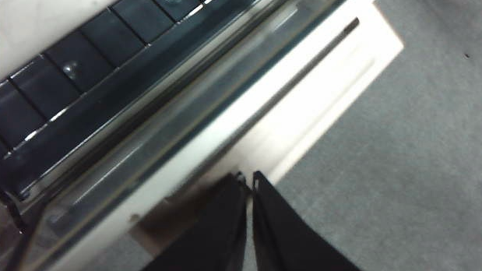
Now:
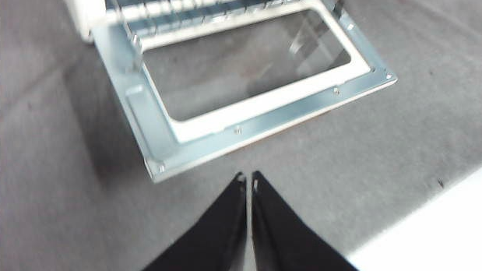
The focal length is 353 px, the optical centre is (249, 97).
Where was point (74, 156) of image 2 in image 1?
out of view
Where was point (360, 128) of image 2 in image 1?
[402, 182]
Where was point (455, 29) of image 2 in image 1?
out of view
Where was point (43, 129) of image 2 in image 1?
out of view
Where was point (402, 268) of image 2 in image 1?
out of view
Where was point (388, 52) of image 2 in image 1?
[408, 47]
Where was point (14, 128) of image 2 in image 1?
out of view
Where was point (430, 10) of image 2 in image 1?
out of view
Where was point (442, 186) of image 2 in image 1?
out of view
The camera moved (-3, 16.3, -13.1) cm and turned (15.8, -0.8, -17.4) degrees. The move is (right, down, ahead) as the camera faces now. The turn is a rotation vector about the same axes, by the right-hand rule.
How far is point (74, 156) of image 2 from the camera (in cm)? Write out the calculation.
Same point in image 1: out of view, so can't triangulate
Depth ≈ 31.6 cm
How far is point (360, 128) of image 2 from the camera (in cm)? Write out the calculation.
Same point in image 1: (402, 182)
Lens distortion: small
Corrected for the turn = (402, 182) rotated by (-15.8, 0.8, 17.4) degrees = (376, 346)
Parallax in y = 346 - 128 = 218 px
Pixels from centre = 346 - 97 = 249 px
Depth = (focal length * move down - pixels from centre * move ahead) / parallax = (353 * 16.3 - 249 * (-13.1)) / 218 = (5753.9 - (-3261.9)) / 218 = 9015.8 / 218 = 41.4 cm
